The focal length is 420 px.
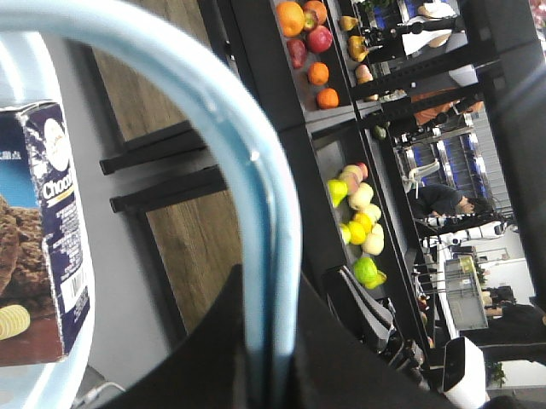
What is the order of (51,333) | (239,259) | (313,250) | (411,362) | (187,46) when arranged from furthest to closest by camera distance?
(239,259), (313,250), (411,362), (51,333), (187,46)

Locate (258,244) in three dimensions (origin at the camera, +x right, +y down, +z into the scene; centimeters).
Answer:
(-0.1, 1.1, 8.3)

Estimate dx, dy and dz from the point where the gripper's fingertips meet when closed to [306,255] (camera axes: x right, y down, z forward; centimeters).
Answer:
(11.6, 15.6, 101.4)

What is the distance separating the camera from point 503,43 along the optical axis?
1.223 meters

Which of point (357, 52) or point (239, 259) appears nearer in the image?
point (239, 259)

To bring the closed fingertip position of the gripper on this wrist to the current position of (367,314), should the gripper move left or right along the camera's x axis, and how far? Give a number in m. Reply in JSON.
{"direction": "right", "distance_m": 0.100}

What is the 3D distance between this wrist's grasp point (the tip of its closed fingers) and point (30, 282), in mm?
124

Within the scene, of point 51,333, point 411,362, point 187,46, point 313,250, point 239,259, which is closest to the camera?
point 187,46

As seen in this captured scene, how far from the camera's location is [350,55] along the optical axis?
236.8 centimetres

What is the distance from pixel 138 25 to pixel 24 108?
13.0 centimetres

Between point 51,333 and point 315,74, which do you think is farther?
point 315,74

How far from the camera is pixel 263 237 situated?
0.270 feet

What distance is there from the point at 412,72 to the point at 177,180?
982 millimetres

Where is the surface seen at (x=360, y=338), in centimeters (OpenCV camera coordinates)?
(9.6, 15.1, 41.9)

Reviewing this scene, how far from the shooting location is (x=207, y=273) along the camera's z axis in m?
1.367

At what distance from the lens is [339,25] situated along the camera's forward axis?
2317mm

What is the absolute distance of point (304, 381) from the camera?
2.78 inches

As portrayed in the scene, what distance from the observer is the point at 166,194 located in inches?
53.53

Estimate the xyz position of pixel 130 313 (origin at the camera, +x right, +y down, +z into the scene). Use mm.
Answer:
(-435, 418, 1394)

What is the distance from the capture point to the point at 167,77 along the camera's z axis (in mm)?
75

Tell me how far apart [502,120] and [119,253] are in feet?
4.330

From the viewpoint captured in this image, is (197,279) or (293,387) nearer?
(293,387)

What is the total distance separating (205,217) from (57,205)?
113.1 centimetres

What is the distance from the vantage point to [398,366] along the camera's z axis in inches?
16.73

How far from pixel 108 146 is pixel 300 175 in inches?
29.41

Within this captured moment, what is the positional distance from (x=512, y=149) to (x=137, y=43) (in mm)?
1657

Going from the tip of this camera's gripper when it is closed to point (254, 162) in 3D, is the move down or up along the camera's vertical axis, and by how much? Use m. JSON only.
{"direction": "up", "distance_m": 0.035}
